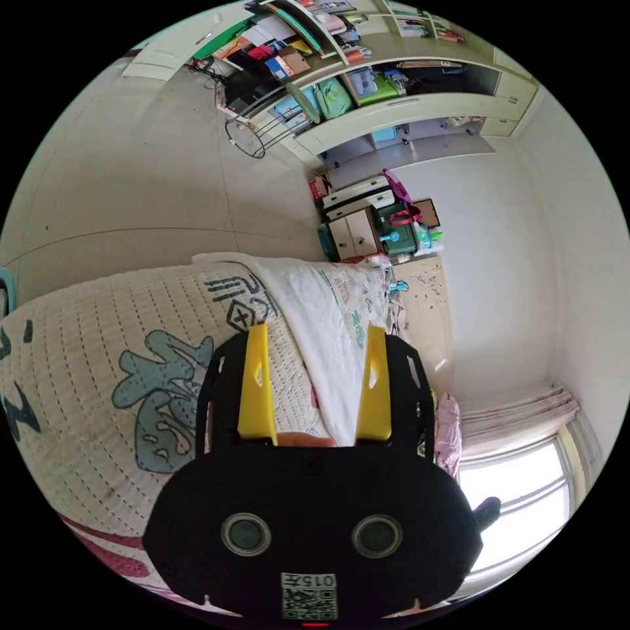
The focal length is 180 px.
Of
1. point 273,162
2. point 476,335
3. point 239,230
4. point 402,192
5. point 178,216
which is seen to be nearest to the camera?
point 178,216

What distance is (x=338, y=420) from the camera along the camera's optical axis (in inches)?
13.70

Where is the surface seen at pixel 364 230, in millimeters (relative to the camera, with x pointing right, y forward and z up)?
(617, 2241, 1222)

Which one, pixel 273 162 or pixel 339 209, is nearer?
pixel 273 162

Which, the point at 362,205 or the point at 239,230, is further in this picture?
the point at 362,205

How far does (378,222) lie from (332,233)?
27.16 inches

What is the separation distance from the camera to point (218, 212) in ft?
3.281

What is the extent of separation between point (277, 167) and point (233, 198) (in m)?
1.097

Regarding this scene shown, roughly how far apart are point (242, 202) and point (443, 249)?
2995 mm

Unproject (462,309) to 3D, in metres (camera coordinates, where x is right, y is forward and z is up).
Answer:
(2.518, 2.621, 0.212)

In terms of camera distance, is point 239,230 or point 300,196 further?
point 300,196

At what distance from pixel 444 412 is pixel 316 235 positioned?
10.508ft

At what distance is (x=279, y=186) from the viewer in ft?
5.595

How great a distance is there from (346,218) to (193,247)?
2.069 metres

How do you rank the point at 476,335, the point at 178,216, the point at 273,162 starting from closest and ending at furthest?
the point at 178,216
the point at 273,162
the point at 476,335

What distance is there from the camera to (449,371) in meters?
2.919

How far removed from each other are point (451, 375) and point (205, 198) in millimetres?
4294

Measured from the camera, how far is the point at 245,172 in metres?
1.259

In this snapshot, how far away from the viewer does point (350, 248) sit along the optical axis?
237.7 cm

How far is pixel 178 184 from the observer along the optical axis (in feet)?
2.387

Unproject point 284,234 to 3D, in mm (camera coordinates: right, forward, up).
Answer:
(-331, 1665, 848)

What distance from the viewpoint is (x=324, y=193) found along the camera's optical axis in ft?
8.301

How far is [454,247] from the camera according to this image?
7.949 ft
